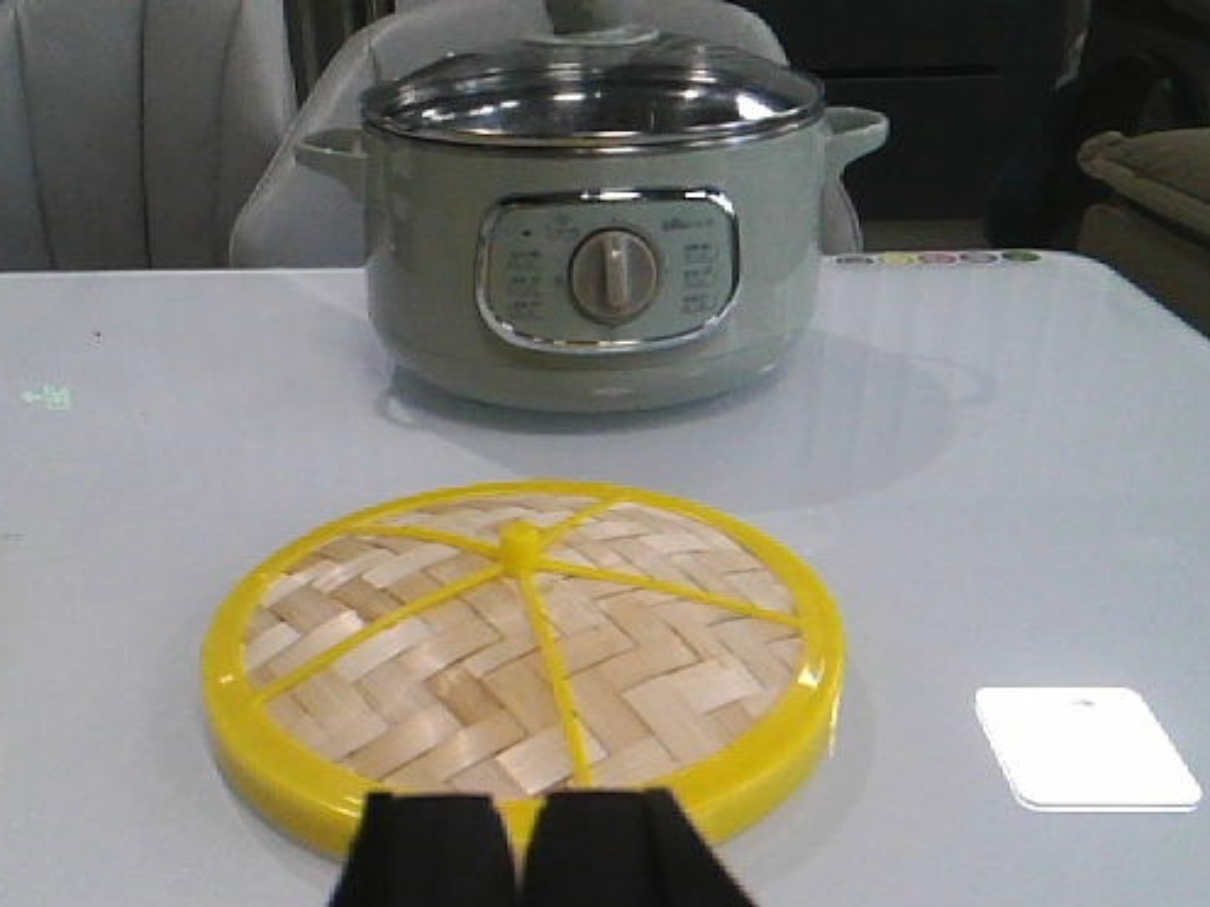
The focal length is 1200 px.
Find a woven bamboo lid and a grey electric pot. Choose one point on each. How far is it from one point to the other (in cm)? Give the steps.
Woven bamboo lid: pixel (518, 644), depth ≈ 38.2 cm
Grey electric pot: pixel (594, 201), depth ≈ 53.5 cm
Gap across the image ≈ 19.0 cm
Depth gap = 53.5 − 38.2 = 15.3 cm
Distance = √(gap across the image² + depth gap²) = √(19.0² + 15.3²) = 24.4 cm
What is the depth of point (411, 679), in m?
0.377
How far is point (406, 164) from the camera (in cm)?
57.0
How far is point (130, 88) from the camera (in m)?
1.458
